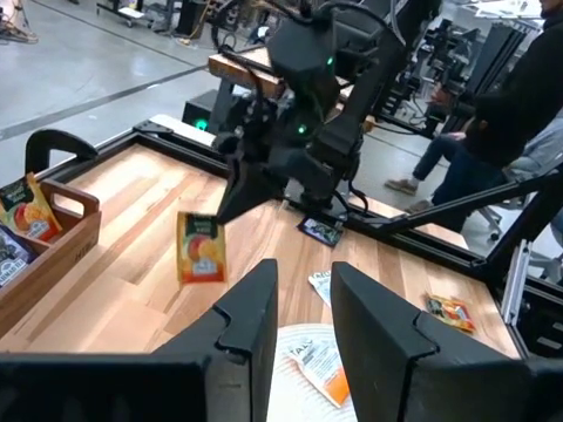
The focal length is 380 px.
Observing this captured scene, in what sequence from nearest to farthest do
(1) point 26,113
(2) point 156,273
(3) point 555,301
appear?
(2) point 156,273
(3) point 555,301
(1) point 26,113

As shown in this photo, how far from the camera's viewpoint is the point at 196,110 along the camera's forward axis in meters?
2.04

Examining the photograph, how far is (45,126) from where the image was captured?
2.28 metres

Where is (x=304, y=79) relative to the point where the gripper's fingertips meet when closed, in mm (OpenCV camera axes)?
(13, -146, 256)

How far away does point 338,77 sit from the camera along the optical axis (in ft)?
1.39

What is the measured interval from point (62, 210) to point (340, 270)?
1.458 feet

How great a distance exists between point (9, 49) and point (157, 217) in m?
3.54

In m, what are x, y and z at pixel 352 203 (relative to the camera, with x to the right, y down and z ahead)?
(0.143, -0.015, 0.771)

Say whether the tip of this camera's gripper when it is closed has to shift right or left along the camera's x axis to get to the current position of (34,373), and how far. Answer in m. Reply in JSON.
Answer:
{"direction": "left", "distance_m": 0.031}

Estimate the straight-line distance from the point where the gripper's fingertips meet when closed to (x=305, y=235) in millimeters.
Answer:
543

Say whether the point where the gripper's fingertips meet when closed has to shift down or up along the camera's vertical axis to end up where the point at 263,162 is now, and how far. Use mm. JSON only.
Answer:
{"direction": "up", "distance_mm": 73}

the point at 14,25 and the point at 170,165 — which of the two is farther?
the point at 14,25

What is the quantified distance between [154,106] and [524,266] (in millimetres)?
2948

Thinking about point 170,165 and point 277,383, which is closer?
point 277,383

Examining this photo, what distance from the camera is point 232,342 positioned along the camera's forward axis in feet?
0.20

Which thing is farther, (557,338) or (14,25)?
(14,25)

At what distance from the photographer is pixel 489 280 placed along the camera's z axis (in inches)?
28.15

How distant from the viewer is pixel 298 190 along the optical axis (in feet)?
2.39

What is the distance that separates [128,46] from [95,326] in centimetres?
458.5

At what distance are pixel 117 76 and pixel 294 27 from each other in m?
3.46

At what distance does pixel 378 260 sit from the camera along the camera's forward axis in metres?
0.66

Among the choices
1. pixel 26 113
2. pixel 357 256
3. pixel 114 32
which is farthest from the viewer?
pixel 114 32

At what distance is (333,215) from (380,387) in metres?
0.64

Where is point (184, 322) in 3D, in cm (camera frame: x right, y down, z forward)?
(-10.6, 12.3, 41.3)

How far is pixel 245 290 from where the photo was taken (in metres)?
0.08

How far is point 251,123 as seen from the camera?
0.39 metres

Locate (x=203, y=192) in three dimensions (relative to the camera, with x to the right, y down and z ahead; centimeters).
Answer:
(-13.4, -3.1, 65.4)
